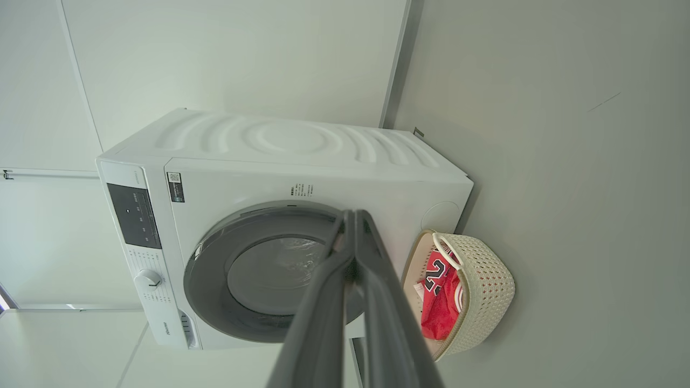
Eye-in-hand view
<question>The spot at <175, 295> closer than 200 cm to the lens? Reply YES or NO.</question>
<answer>YES</answer>
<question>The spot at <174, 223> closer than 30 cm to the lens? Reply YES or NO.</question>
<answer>NO</answer>
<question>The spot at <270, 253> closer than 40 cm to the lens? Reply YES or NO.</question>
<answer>NO</answer>
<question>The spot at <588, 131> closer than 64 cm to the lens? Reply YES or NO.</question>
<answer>YES</answer>
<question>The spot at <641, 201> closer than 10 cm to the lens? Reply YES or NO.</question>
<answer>NO</answer>
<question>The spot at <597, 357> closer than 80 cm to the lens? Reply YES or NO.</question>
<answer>YES</answer>
